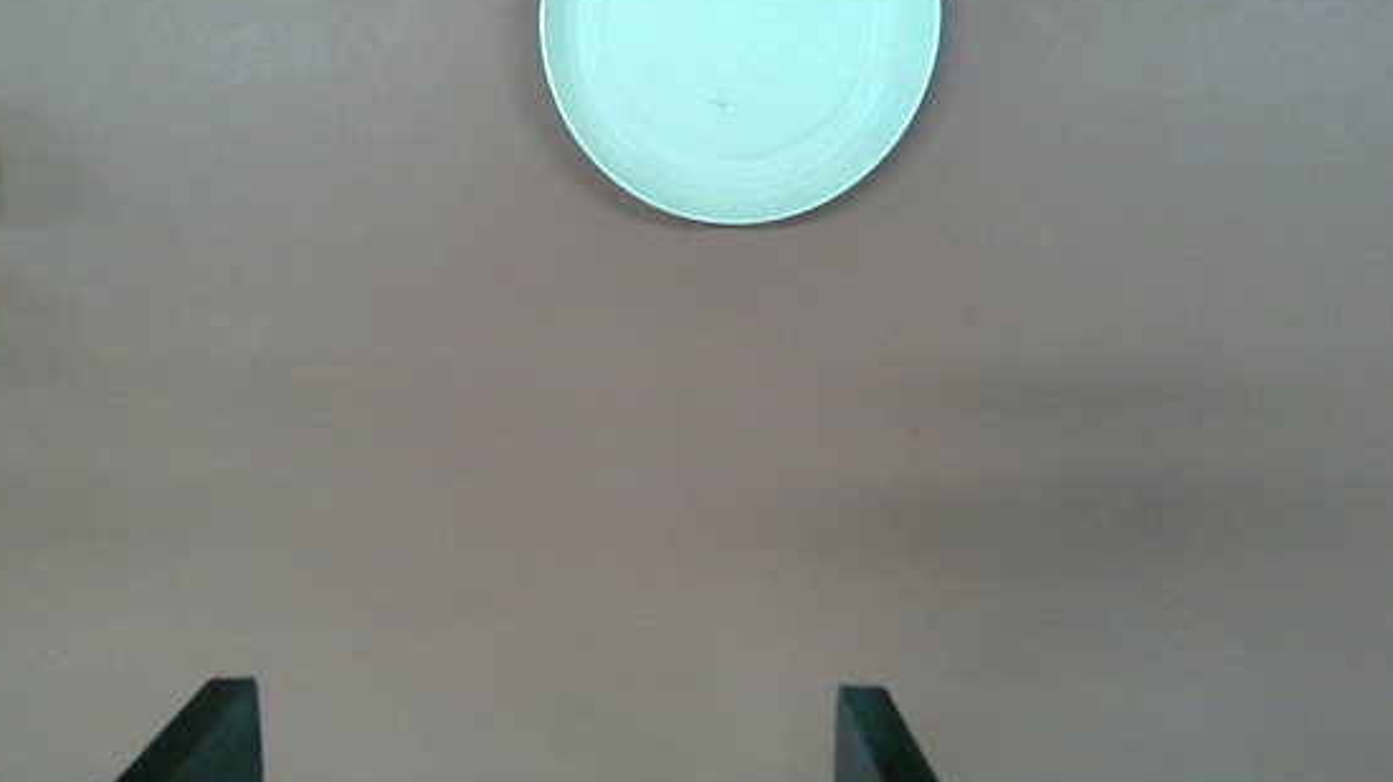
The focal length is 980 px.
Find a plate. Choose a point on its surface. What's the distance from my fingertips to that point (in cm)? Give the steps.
Where the fingertips would meet: at (557, 707), depth ≈ 16.4 cm
Plate: at (743, 24), depth ≈ 57.1 cm
Ahead = object depth - fingertip depth = 57.1 - 16.4 = 40.7 cm
Right of the fingertips ≈ 8.2 cm
Down from the fingertips ≈ -25.1 cm
Total distance = √(ahead² + right² + down²) = √(40.7² + 8.2² + (-25.1)²) = 48.5 cm
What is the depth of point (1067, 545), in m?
0.635
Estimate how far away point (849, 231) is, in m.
0.600
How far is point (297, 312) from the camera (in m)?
0.630
